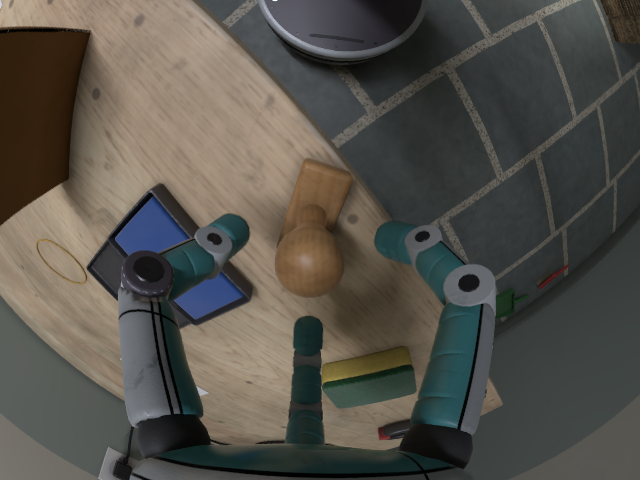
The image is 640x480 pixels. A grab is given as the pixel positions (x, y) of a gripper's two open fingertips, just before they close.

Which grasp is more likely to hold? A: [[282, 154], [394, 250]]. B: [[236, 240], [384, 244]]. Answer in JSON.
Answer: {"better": "B", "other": "slips"}

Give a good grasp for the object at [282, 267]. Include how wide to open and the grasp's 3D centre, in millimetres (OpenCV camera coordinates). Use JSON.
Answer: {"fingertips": [[257, 237], [363, 242]], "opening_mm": 52, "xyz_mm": [-5, 0, 130]}

